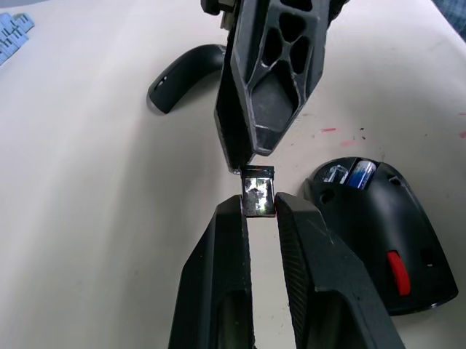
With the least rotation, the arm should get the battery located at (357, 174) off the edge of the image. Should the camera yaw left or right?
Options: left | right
left
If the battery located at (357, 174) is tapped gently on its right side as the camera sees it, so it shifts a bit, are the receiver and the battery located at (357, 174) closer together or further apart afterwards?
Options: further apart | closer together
closer together
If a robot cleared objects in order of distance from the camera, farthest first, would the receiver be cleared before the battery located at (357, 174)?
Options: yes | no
no
